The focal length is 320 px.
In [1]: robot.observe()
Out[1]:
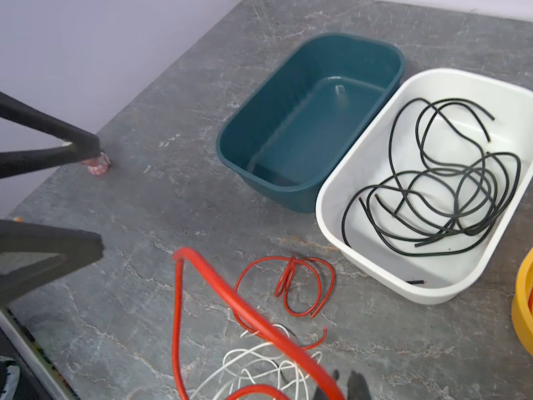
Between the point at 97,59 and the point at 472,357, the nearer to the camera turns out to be the point at 472,357.
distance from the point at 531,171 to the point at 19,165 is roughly 396 mm
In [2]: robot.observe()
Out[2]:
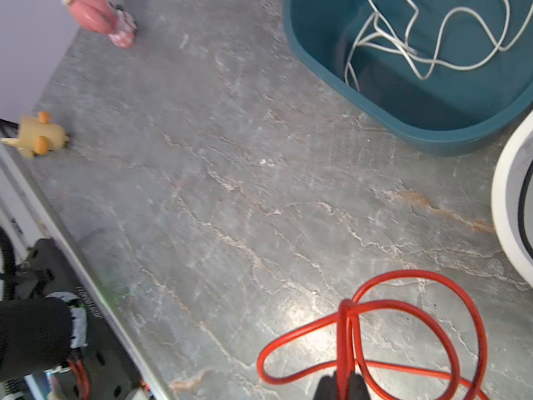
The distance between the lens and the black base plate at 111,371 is 321 mm.
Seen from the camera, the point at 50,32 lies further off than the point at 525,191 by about 336 mm.
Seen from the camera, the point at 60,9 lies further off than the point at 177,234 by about 159 mm.
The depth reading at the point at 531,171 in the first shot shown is 236 mm.
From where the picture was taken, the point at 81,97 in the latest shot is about 431 mm away.
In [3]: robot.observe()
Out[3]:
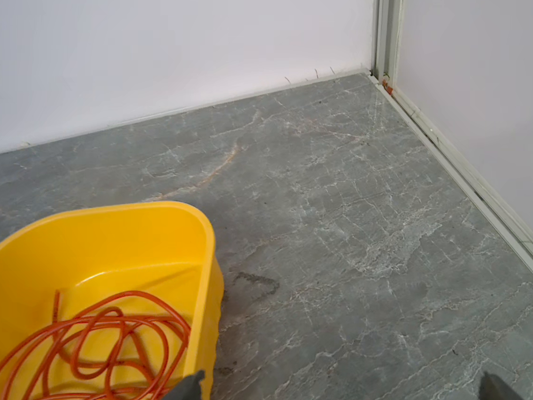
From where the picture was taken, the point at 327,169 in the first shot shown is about 323 mm away.
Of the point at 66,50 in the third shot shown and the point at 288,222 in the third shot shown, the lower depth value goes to the point at 288,222 in the third shot shown.
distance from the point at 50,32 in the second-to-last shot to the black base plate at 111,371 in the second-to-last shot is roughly 404 mm
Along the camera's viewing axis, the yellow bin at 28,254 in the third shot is 287 mm out.
